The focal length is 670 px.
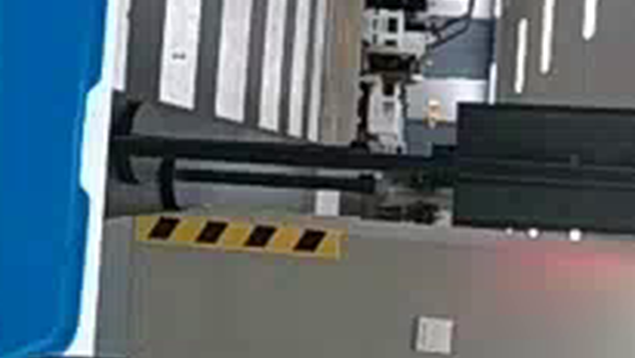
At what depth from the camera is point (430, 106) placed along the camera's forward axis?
9.196 m

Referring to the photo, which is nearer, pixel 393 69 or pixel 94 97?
pixel 94 97

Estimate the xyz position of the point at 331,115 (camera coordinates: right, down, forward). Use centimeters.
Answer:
(16.5, -70.2, 742.1)

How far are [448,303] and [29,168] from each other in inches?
82.60

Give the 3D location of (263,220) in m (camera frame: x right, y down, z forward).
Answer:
(-0.212, 0.167, 2.733)

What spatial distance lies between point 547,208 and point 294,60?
3713mm

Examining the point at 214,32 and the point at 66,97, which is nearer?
the point at 66,97

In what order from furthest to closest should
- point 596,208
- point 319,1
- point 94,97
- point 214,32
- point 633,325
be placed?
point 319,1 → point 214,32 → point 633,325 → point 596,208 → point 94,97

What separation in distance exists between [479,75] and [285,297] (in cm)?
718.4

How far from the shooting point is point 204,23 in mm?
3218

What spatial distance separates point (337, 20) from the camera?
7.437m

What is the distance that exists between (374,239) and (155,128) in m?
0.993

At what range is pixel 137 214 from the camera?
265.8cm

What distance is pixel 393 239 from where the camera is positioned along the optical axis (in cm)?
245.9

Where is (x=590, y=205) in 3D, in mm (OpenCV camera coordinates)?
(724, 70, 1725)

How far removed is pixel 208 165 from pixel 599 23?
4460mm

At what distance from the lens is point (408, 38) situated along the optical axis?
913.1cm

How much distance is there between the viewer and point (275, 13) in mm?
4499

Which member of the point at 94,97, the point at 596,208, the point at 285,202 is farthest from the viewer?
the point at 285,202

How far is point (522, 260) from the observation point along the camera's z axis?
2.403 metres

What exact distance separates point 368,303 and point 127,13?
1356 millimetres

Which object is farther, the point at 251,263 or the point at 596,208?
the point at 251,263

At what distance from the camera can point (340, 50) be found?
7.676m
